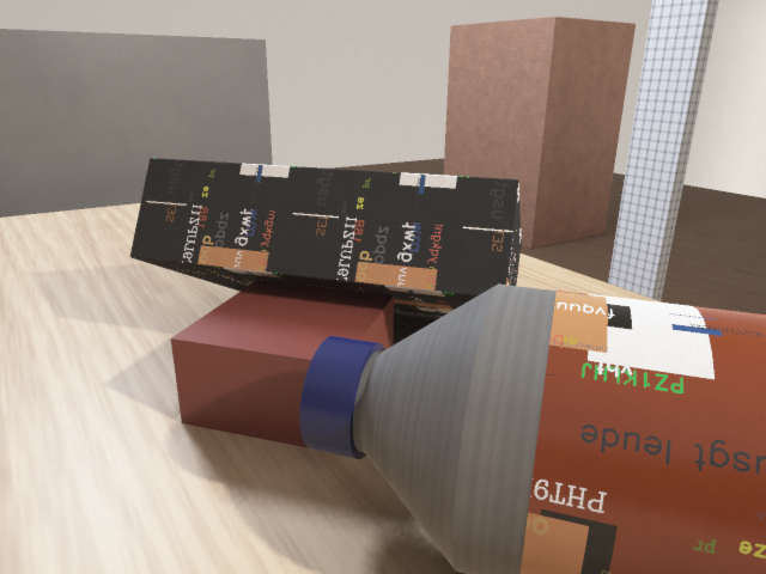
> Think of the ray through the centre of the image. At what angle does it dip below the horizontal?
21°
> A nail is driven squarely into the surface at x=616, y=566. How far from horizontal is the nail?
6°
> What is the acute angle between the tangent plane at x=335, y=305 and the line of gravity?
90°
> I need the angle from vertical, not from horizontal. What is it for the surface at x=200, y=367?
0°
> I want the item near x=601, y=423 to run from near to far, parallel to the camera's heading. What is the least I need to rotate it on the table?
72°
